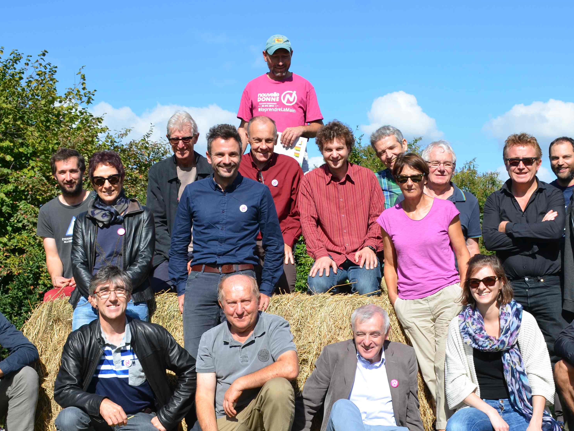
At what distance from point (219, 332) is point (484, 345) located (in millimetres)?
2034

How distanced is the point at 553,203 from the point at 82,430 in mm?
4299

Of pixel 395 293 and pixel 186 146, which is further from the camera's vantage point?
pixel 186 146

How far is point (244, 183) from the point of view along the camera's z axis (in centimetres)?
592

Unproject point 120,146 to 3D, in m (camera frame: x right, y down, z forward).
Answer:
(-4.12, -1.69, 16.99)

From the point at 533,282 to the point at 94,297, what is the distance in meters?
3.65

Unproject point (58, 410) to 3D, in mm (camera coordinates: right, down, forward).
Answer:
(-2051, 1759, 6048)

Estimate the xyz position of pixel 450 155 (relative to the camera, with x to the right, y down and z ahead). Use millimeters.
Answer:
(1514, -556, 6111)

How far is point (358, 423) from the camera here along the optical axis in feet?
15.5

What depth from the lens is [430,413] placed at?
18.4ft

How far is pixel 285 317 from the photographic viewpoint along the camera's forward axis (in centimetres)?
592

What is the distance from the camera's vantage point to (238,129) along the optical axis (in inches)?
301

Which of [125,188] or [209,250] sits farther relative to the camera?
[125,188]

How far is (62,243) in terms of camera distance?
252 inches

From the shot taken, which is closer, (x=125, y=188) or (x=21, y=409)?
(x=21, y=409)

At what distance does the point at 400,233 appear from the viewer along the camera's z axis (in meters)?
5.54

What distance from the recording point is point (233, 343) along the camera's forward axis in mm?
5100

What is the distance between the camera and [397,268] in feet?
18.7

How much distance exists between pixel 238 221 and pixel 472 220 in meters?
2.18

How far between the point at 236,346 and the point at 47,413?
7.00ft

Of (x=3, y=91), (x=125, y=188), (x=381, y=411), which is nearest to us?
(x=381, y=411)

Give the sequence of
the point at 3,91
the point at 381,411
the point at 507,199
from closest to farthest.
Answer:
the point at 381,411, the point at 507,199, the point at 3,91

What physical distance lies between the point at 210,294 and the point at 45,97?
16.4 m
